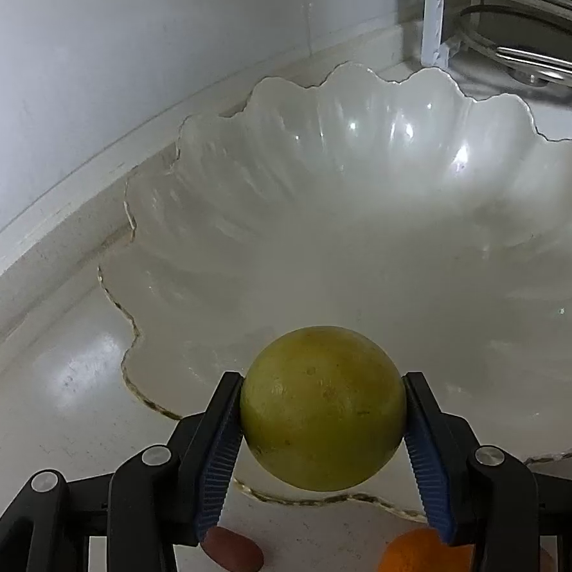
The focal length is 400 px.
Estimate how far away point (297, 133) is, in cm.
26.2
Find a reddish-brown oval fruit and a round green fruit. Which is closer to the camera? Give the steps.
Reddish-brown oval fruit: pixel (231, 550), depth ≈ 14.3 cm
Round green fruit: pixel (321, 396), depth ≈ 8.9 cm
Depths: 8.9 < 14.3
Answer: round green fruit
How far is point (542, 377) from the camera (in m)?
0.169
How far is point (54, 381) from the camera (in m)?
0.210
